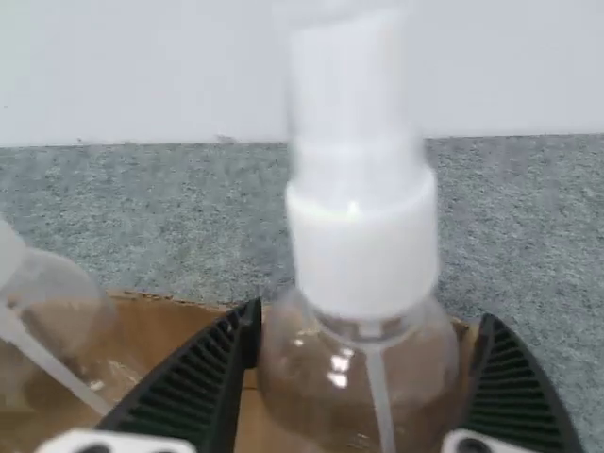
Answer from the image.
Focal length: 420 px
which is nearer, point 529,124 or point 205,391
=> The nearer one is point 205,391.
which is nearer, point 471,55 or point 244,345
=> The nearer one is point 244,345.
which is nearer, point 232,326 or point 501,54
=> The nearer one is point 232,326.
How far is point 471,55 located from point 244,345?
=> About 11.4 inches, straight-line.
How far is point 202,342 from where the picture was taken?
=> About 4.2 inches from the camera.
